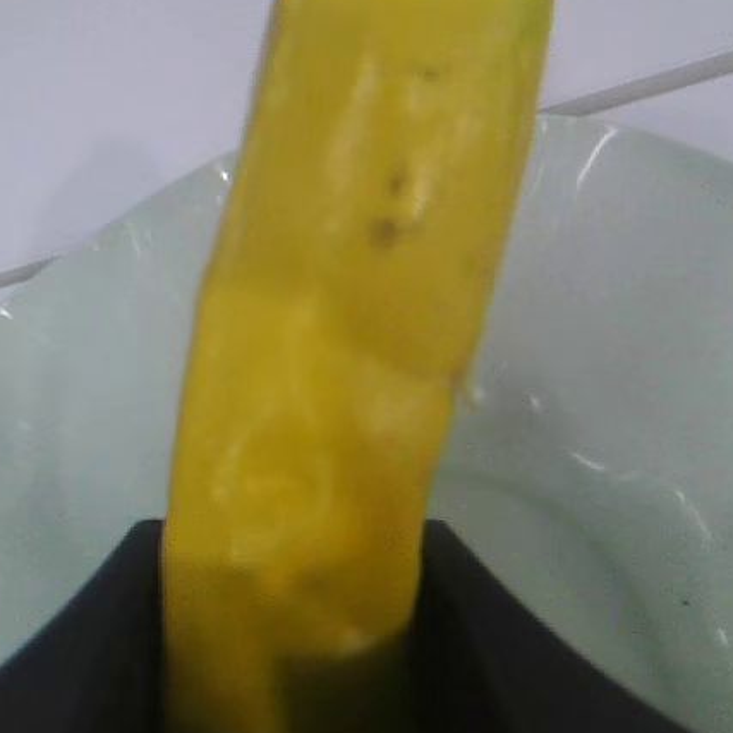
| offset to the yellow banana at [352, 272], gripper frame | right 0.6 centimeters, up 4.8 centimeters and back 0.9 centimeters |
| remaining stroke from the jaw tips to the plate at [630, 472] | 6.8 centimeters |
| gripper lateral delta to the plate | right 7.7 centimeters |
